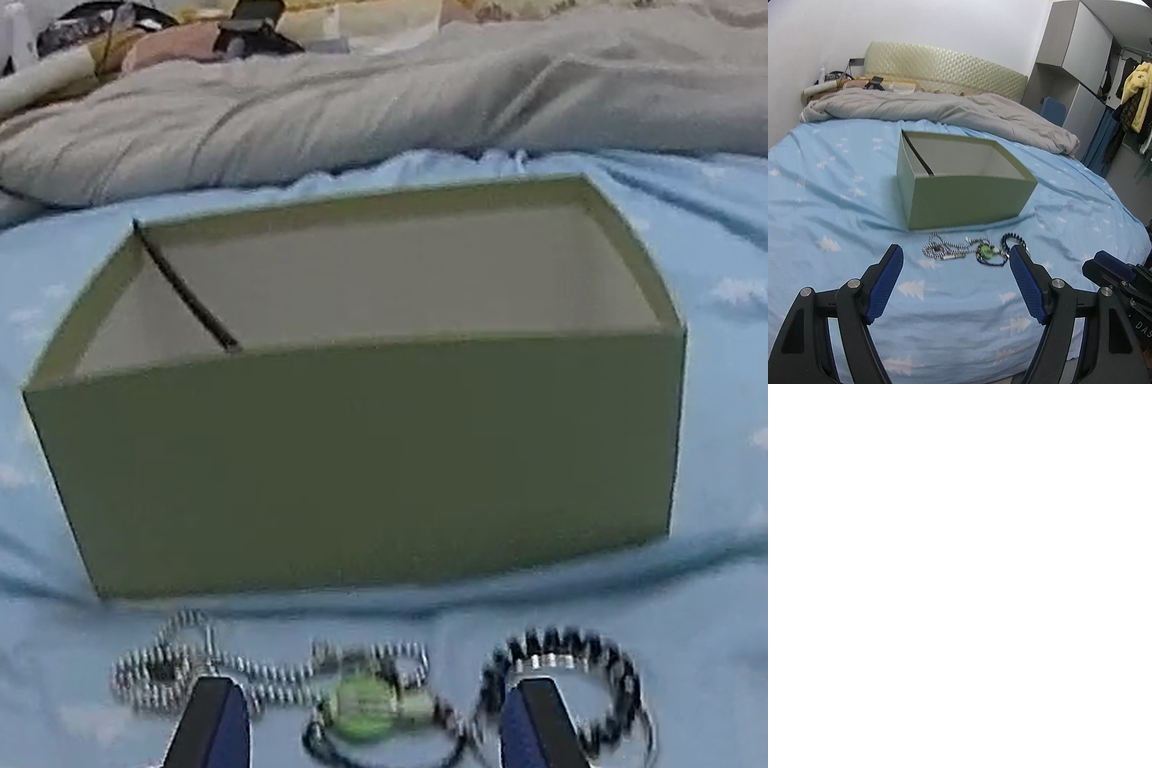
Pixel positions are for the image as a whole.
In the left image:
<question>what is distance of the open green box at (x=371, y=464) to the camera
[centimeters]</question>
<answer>32.2</answer>
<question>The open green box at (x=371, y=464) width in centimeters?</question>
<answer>23.8</answer>
